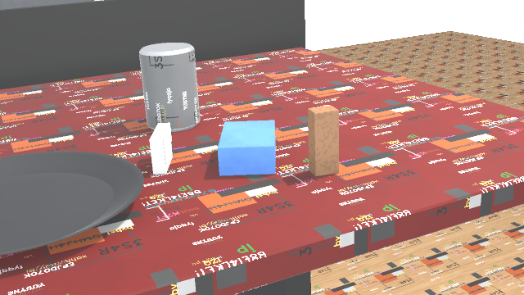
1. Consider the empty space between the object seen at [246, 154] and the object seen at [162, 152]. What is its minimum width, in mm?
61 mm
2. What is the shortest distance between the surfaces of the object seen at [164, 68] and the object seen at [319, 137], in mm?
225 mm
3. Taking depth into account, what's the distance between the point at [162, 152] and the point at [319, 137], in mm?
175 mm
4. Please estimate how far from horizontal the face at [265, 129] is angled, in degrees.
0 degrees
